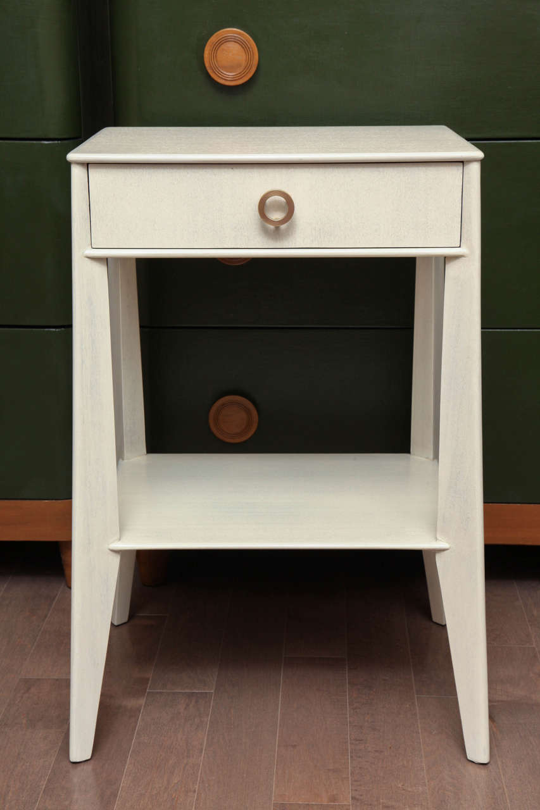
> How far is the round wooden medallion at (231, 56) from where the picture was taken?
About 1.71 meters.
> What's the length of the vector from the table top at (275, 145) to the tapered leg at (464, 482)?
About 0.42 meters.
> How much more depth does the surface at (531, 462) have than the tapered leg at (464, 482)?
About 0.33 meters.
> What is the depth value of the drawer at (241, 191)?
About 1.45 meters.
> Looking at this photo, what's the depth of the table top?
About 1.50 meters.
